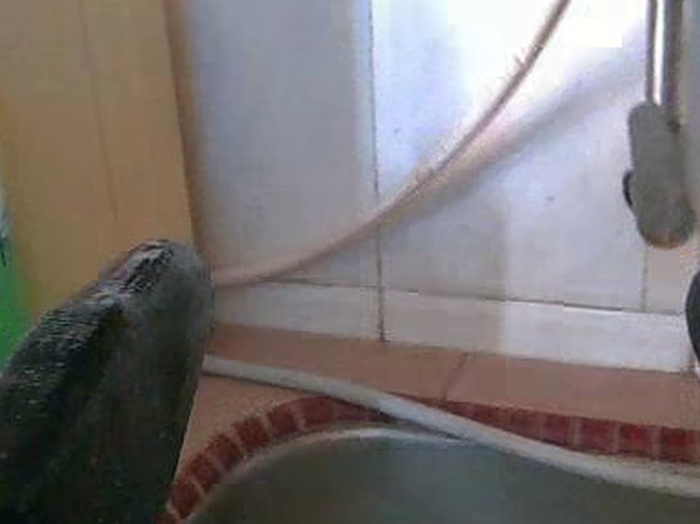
Prompt: How far is it from point (x=382, y=441) over to the faucet at (x=659, y=170)?
Response: ~19.4 cm

Prompt: Need depth of the faucet at (x=659, y=170) from the camera.
Response: ~31.8 cm

Prompt: From this vantage point, how far off is point (x=377, y=299)?
Response: ~46.4 cm

Prompt: As seen in the photo, which lies farther from the camera: point (x=266, y=242) or point (x=551, y=171)?
Response: Point (x=266, y=242)

Prompt: Give the 3D distance separating point (x=377, y=299) and point (x=266, y=242).
Response: ~8.1 cm

Prompt: How far is point (x=546, y=104) located from point (x=584, y=111)?
Response: ~2.1 cm

Prompt: Work out how far point (x=546, y=104) is from the camera's viewpoint.
Response: ~39.2 cm

